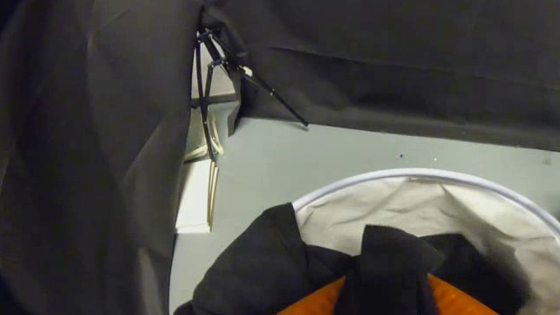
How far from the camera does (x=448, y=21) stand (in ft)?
1.62

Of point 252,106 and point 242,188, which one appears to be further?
point 252,106

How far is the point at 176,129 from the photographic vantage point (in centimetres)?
78.8

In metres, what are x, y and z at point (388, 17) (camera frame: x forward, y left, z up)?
(0.561, -0.230, 0.392)

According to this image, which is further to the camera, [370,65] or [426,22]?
[370,65]

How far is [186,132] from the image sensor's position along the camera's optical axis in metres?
0.82

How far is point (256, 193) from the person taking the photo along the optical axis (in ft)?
2.64

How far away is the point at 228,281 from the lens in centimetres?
15.8

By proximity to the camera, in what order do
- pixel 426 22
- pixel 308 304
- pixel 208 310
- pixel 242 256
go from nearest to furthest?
1. pixel 308 304
2. pixel 208 310
3. pixel 242 256
4. pixel 426 22

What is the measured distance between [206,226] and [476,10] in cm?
93.3

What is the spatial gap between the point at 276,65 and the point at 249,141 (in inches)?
11.38

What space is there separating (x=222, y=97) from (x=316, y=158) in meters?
0.44

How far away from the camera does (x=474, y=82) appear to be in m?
0.58

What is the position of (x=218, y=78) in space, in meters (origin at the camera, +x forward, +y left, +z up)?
(0.901, 0.225, 0.292)

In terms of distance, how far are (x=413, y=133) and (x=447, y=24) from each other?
41.4 centimetres

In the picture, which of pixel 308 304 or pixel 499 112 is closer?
pixel 308 304

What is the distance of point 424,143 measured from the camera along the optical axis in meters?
0.78

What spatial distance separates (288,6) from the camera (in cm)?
65.9

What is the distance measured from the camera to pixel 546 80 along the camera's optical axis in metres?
0.46

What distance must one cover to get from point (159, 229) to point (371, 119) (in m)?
0.74

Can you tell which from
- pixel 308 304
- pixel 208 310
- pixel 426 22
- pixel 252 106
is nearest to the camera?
pixel 308 304

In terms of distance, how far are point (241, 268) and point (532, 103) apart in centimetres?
85.1

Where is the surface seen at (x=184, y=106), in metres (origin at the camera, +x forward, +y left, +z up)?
(0.794, 0.297, 0.163)
